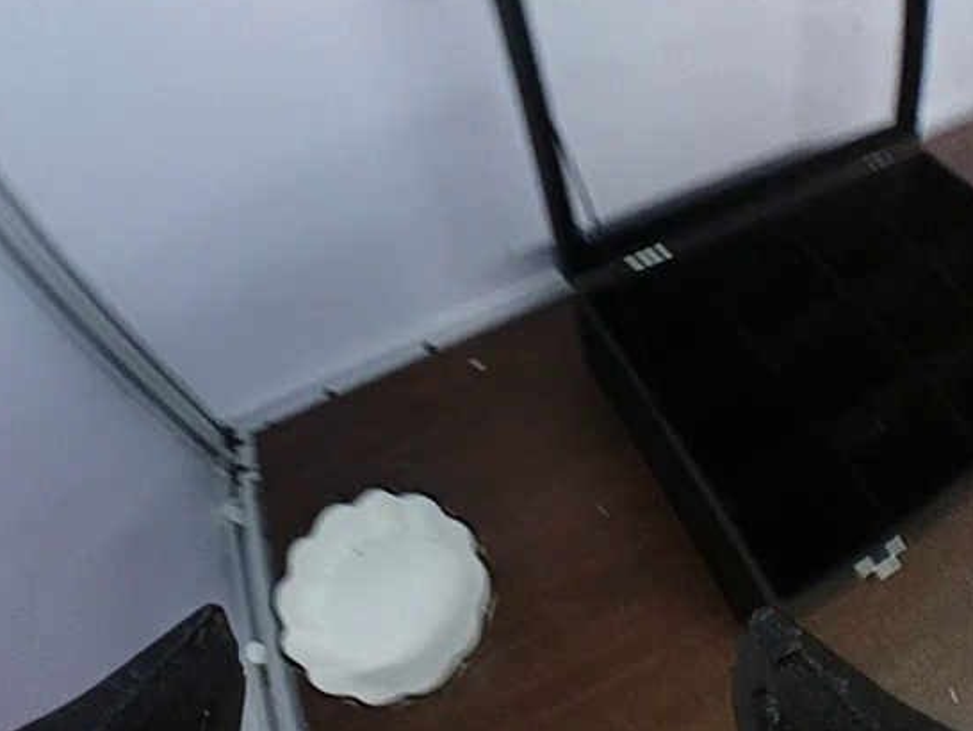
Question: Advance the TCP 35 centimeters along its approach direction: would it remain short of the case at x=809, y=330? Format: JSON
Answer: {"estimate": false}

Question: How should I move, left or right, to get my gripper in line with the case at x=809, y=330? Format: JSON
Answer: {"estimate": "right"}

